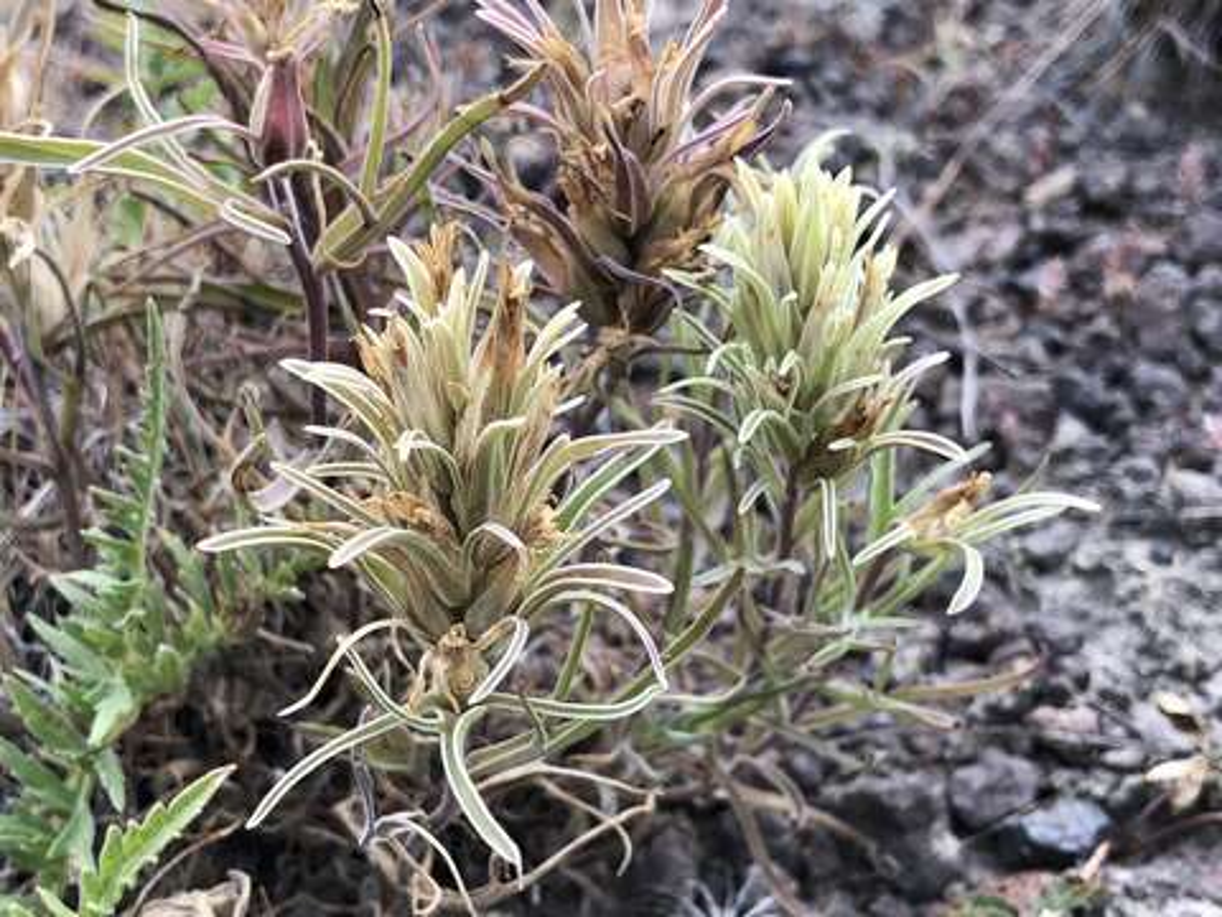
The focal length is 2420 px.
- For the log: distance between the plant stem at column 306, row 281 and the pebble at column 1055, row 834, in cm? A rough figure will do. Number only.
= 14
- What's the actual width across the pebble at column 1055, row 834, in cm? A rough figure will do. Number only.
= 1
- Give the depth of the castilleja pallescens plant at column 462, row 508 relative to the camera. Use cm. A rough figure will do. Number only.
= 27
